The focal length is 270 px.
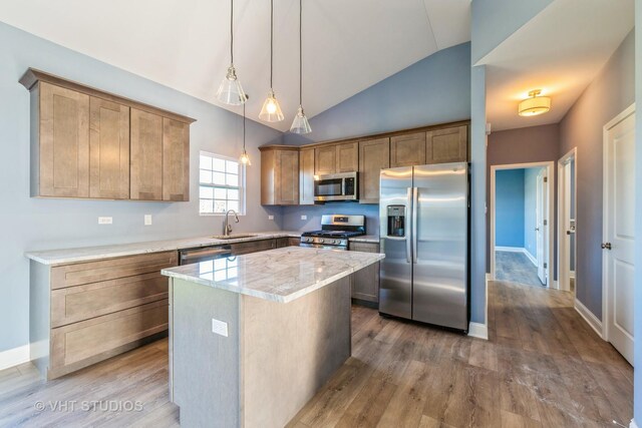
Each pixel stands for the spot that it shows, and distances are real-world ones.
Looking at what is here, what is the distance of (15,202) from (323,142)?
3580 millimetres

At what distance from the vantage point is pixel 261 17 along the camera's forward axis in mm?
3035

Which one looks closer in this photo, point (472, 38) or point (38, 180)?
point (38, 180)

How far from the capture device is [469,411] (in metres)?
1.81

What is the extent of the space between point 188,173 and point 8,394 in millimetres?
2315

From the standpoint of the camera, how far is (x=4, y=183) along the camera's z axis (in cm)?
228

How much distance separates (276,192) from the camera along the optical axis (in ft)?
15.4

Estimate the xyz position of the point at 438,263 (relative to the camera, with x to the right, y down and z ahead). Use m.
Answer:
(1.32, 0.55, 3.06)

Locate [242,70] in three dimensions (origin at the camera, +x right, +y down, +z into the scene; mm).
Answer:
(-1030, -1876, 3572)

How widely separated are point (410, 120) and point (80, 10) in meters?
3.91

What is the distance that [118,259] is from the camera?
2.45 metres

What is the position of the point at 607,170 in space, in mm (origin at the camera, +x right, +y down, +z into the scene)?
(2893, -436, 2760)

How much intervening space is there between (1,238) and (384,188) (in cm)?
369

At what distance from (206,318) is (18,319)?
2.16 meters

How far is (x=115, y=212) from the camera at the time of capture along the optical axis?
2924mm

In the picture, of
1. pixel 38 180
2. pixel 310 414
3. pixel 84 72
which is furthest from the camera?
pixel 84 72

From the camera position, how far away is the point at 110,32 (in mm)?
2588

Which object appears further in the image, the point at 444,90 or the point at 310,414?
the point at 444,90

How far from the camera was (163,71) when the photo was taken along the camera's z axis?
3.15 meters

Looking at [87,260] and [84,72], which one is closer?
[87,260]

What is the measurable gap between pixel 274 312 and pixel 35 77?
2.70m

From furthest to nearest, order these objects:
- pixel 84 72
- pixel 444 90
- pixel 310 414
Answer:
1. pixel 444 90
2. pixel 84 72
3. pixel 310 414

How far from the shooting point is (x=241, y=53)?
10.9 ft
